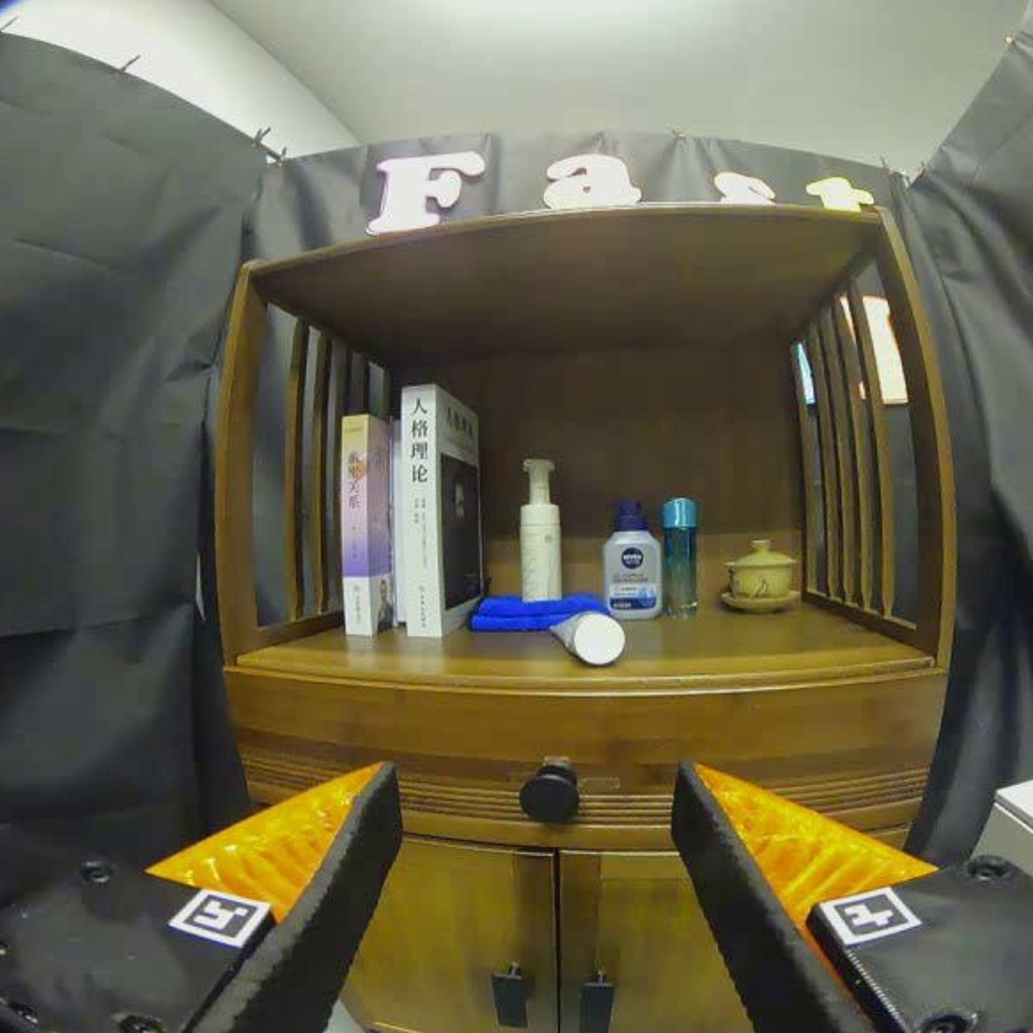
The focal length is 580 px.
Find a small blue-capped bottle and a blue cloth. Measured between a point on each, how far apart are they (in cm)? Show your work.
Small blue-capped bottle: pixel (631, 562), depth ≈ 59.3 cm
Blue cloth: pixel (532, 612), depth ≈ 55.5 cm
Gap across the image ≈ 11.4 cm
Depth gap = 59.3 - 55.5 = 3.8 cm
Total distance = √(gap across the image² + depth gap²) = √(11.4² + 3.8²) = 12.0 cm
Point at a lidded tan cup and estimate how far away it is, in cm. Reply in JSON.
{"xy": [762, 574], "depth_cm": 57.9}
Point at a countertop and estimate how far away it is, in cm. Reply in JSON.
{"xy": [784, 645], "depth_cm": 43.5}
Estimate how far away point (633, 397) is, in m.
0.711
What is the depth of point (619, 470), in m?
0.712
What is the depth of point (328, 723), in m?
0.381
